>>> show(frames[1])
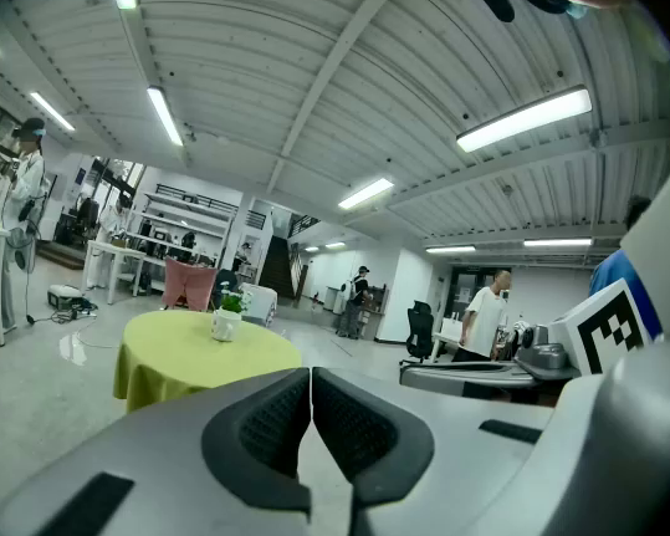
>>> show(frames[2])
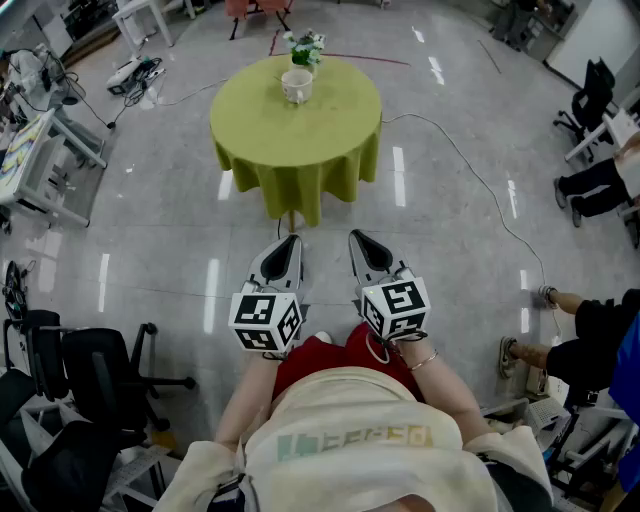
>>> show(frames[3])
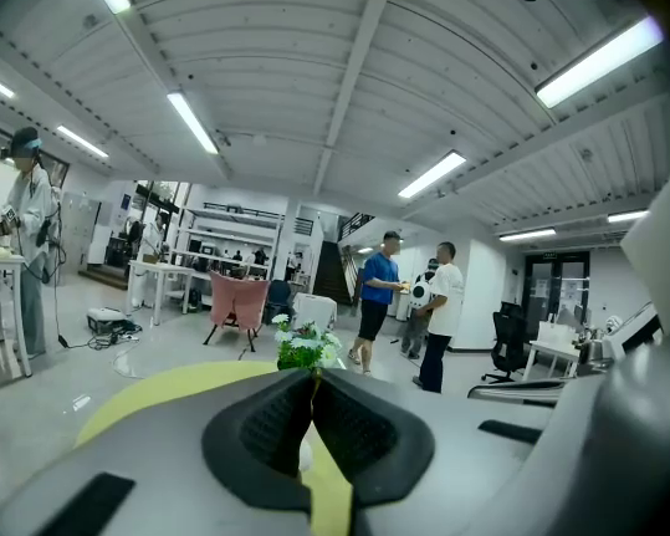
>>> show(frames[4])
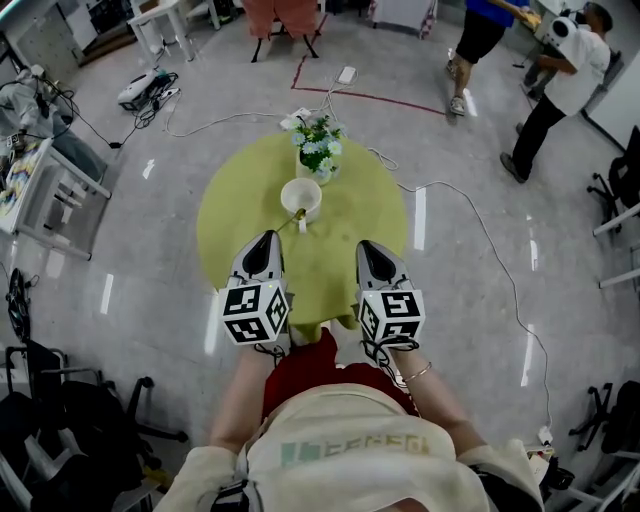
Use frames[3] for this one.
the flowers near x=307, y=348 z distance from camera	0.3 m
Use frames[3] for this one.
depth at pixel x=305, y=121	2.2 m
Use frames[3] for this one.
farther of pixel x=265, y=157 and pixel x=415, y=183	Pixel x=265, y=157
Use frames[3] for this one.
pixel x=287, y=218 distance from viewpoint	4.0 m
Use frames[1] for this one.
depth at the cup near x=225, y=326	0.6 m
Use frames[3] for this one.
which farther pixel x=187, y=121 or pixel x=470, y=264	Pixel x=470, y=264
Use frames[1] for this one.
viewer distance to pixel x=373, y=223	5.2 m
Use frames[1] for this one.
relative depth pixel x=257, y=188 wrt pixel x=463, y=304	-1.3 m
